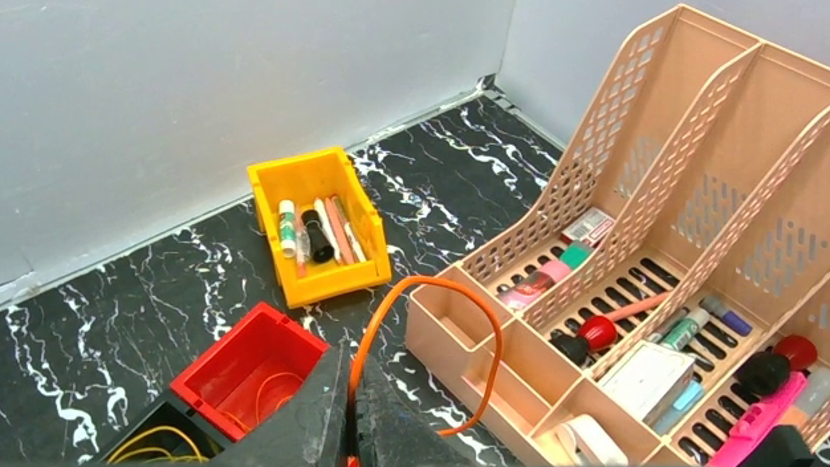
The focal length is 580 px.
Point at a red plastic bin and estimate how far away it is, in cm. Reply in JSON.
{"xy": [251, 370], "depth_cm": 58.7}
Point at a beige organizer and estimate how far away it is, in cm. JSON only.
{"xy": [751, 159], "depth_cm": 54.4}
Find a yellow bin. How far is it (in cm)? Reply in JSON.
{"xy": [305, 178], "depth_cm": 71.1}
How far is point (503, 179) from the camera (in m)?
0.781
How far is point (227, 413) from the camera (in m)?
0.565
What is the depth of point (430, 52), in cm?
81.8
